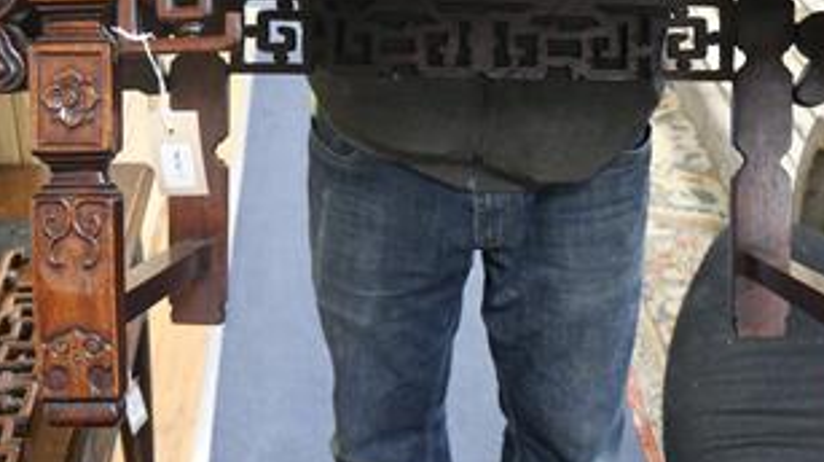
open gripper how much for the paper auction tag at column 181, row 154 in m?
0.03 metres

Along its longest axis, how long is the paper auction tag at column 181, row 154 in m?
0.07 metres

